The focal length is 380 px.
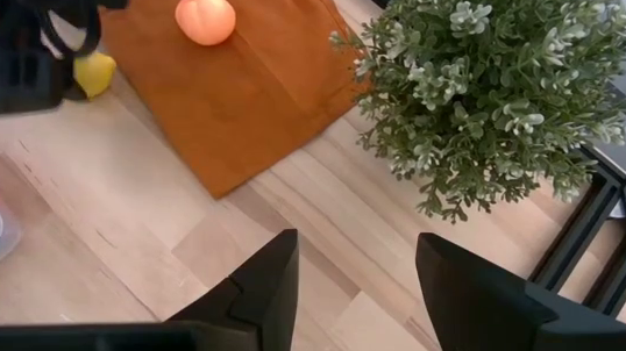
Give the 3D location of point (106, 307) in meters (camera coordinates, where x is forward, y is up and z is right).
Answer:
(0.326, -0.115, -0.179)

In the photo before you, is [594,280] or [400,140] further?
[594,280]

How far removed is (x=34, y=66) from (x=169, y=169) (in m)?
0.142

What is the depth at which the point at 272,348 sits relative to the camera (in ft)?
0.228

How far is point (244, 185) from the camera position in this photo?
36.4cm

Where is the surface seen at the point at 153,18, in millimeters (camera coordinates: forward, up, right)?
(396, 164, -166)

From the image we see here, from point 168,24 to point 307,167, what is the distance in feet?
0.687

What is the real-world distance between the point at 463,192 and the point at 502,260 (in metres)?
0.156

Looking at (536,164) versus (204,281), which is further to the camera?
(204,281)

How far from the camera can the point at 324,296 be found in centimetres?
34.3

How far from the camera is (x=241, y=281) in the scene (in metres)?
0.073

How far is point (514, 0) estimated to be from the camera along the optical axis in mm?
196

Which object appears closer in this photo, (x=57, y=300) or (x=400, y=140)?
(x=400, y=140)

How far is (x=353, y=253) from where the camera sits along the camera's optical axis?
356 millimetres

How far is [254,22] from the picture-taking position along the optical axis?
399 millimetres

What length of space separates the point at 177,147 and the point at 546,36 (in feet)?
1.012

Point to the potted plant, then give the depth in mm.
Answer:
[506,77], 207 mm

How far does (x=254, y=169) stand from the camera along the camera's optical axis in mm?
365
